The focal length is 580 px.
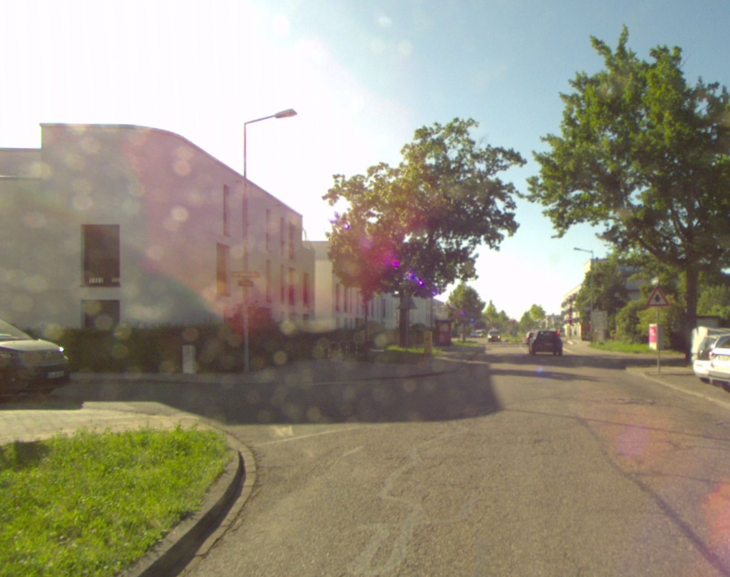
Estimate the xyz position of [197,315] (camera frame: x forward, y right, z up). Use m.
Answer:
(26.54, -6.56, -1.21)

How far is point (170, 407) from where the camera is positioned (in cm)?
1325

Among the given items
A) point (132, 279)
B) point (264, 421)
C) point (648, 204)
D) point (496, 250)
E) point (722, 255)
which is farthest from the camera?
point (496, 250)

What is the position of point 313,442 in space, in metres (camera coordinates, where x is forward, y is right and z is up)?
(8.89, -0.66, -2.31)

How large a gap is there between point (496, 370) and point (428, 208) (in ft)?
67.9

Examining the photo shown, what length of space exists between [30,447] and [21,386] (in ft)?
17.5

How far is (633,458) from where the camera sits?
7.31 m

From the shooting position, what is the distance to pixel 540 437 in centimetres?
909

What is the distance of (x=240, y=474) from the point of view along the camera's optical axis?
7.32 metres

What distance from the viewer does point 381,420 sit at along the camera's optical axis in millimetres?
10572

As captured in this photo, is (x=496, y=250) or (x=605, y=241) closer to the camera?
(x=605, y=241)

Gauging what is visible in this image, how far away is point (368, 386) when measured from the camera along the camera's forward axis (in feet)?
53.4

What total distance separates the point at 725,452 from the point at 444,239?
2965 cm

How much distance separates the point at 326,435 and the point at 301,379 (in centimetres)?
986

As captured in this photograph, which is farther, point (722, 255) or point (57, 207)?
point (57, 207)

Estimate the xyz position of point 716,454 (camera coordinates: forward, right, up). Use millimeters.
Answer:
(7423, 5142, -2408)

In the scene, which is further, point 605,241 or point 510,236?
point 510,236

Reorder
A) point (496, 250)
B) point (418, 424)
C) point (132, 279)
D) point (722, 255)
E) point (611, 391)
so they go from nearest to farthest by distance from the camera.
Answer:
point (418, 424)
point (611, 391)
point (722, 255)
point (132, 279)
point (496, 250)

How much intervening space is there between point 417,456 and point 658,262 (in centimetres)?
1824

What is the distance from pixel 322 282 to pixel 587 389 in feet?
113

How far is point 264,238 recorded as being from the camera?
34.4m

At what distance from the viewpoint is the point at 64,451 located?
26.2 feet

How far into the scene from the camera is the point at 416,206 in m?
40.8
